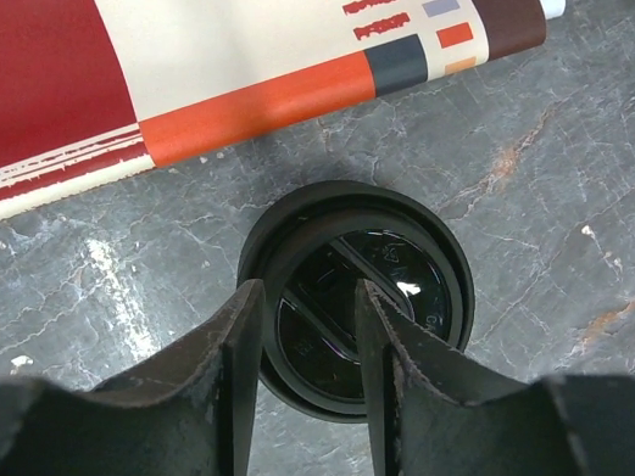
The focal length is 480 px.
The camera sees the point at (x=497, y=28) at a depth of 19.4 centimeters.
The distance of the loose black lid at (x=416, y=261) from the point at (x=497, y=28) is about 10.3 centimeters.
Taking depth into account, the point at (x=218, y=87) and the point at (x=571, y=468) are 17.9 centimeters apart.
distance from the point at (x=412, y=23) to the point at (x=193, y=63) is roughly 9.0 centimeters
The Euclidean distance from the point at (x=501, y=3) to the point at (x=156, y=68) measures 14.4 centimeters.
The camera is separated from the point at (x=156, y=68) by 18.5 centimeters.
